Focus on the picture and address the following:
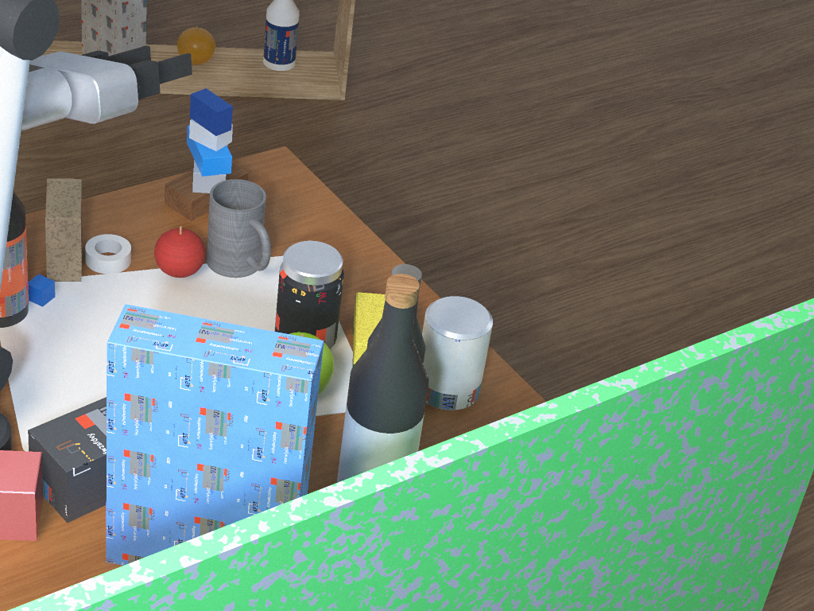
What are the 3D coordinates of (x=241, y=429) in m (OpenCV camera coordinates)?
(-0.148, 0.110, 1.470)

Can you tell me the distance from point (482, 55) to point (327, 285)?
77.62 inches

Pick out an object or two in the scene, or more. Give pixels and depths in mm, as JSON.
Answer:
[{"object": "block", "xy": [211, 111], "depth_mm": 1998}, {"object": "box", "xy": [63, 229], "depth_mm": 1887}]

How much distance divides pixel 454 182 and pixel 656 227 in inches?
16.06

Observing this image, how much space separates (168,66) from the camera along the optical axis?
1.661 m

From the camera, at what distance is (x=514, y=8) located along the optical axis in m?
3.893

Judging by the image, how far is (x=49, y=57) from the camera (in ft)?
5.318

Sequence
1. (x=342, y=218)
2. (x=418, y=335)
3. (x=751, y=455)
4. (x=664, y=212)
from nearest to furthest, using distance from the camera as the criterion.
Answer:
1. (x=751, y=455)
2. (x=418, y=335)
3. (x=342, y=218)
4. (x=664, y=212)

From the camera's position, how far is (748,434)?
143.0cm

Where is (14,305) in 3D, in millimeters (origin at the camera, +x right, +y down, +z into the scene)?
(-439, 0, 1846)

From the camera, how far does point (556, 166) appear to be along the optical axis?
3.373 meters

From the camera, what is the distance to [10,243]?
1.792 metres

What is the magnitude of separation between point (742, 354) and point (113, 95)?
0.643 meters

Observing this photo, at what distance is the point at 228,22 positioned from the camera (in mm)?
3684

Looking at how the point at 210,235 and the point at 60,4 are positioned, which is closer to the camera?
the point at 210,235

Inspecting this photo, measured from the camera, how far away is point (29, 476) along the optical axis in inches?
62.58

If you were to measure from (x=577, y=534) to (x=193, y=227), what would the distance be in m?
0.849

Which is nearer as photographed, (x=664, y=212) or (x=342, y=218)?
(x=342, y=218)
